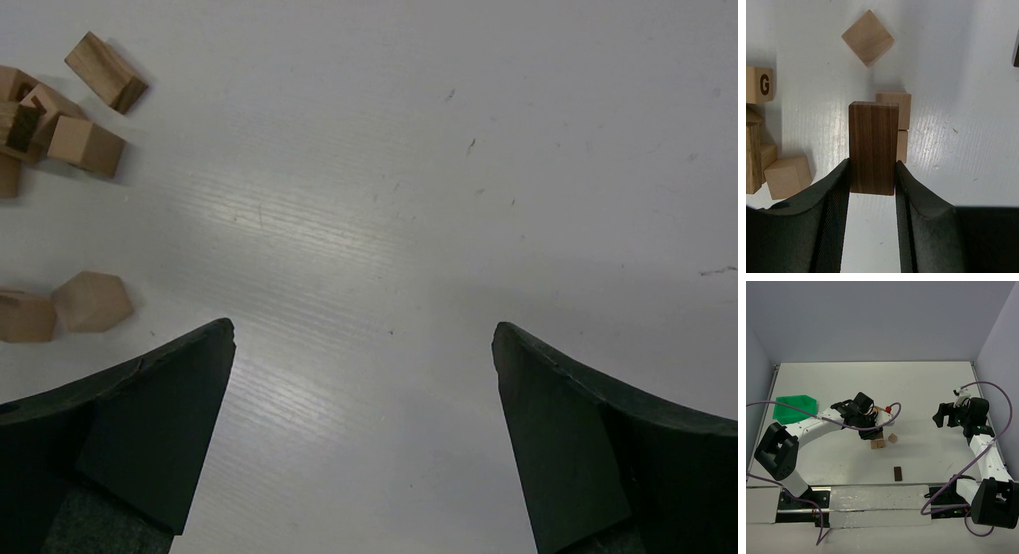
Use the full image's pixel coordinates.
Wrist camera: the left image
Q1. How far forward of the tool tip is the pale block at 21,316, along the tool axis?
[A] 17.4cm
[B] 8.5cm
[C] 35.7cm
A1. B

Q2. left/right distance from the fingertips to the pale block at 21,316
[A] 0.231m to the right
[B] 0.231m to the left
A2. B

